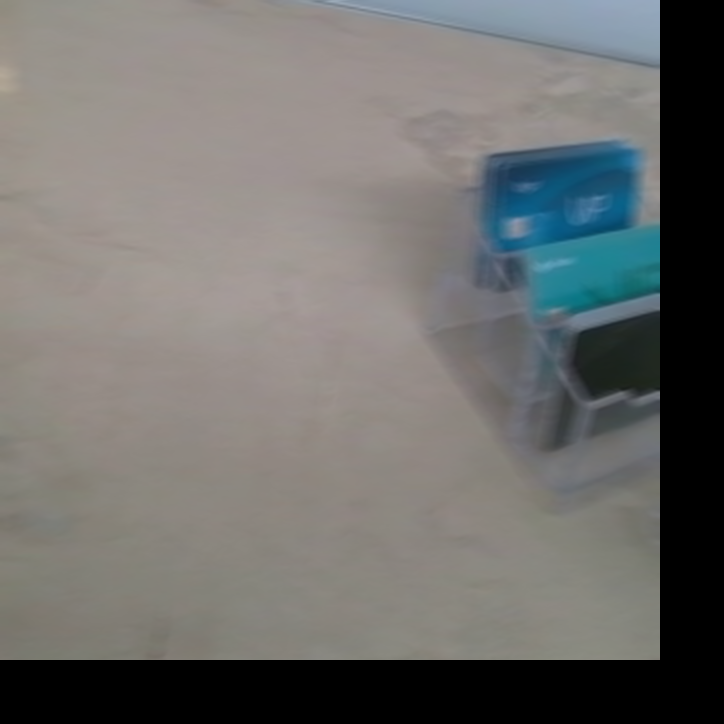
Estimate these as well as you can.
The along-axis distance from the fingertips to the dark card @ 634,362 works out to 19.8 cm.
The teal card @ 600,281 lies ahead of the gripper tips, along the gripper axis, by 22.3 cm.
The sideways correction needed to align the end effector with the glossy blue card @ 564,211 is 11.5 cm to the right.
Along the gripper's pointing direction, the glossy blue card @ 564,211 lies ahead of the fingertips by 25.0 cm.
